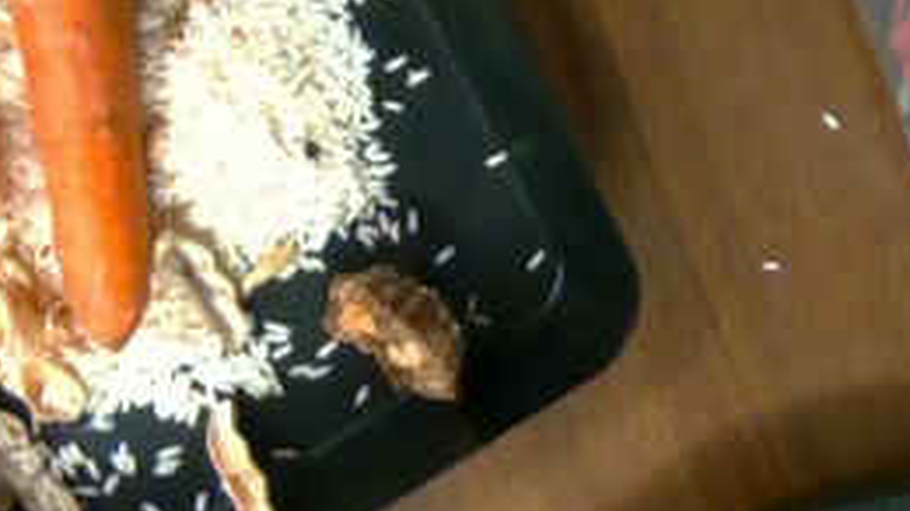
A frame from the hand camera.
The true length of the brown chunk @ [393, 320], not its pixel size, is 43 mm.
The true width of the brown chunk @ [393, 320] is 24 mm.
